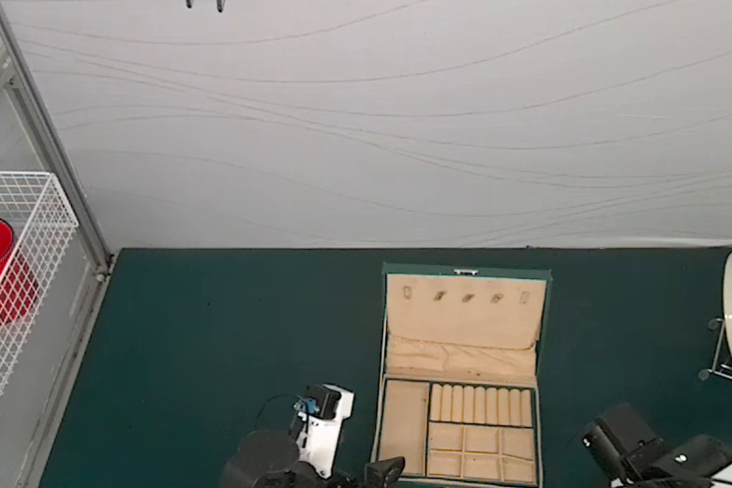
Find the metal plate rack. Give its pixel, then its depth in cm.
(722, 367), 104.0 cm
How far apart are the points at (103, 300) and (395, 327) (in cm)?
53.6
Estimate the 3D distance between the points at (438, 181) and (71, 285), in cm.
67.0
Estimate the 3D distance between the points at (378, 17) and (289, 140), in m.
0.244
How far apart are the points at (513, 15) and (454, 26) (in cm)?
8.1
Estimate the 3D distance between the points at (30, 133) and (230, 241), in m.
0.356
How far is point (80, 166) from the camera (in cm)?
111.9
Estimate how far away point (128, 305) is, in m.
1.167
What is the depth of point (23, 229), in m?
0.712
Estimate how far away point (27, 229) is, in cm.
71.5
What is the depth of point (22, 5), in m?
0.910
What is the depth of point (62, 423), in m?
1.023
